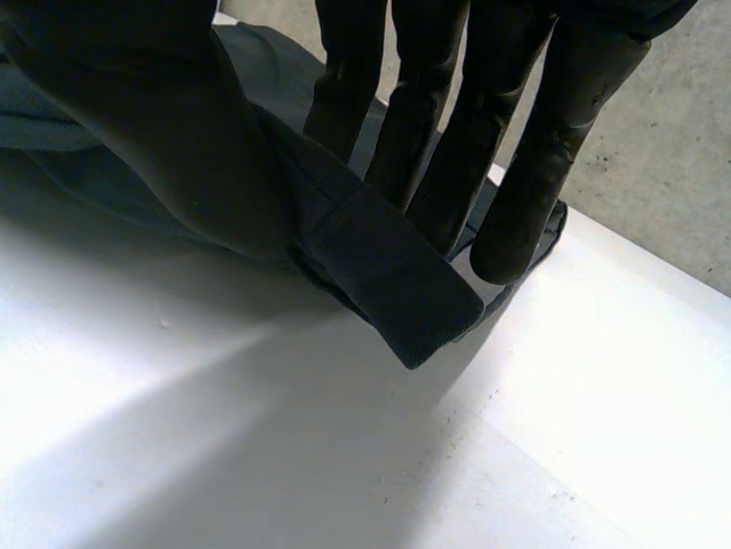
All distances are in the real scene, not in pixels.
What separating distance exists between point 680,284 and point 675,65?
0.877 ft

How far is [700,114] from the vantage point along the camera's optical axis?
54.4 cm

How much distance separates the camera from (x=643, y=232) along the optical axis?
606mm

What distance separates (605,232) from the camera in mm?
604

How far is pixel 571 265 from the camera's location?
47.4cm

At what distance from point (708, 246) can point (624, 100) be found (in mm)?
217

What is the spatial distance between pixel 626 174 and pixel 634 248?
0.332ft

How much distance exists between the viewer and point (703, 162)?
21.82 inches

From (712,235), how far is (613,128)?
0.18 meters

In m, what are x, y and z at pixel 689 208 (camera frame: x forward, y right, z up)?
(0.573, 0.422, 0.080)

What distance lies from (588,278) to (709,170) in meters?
0.25

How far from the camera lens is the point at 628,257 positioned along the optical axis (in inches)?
21.92

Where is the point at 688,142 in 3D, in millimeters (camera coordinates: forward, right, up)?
(558, 409, 161)

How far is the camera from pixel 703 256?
0.58 m

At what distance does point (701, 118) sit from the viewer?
1.786ft

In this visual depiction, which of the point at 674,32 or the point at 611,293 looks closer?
the point at 611,293

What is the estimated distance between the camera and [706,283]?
0.58 m

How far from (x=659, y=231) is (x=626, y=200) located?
0.06 metres

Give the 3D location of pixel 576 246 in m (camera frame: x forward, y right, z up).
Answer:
(0.523, 0.251, 0.028)
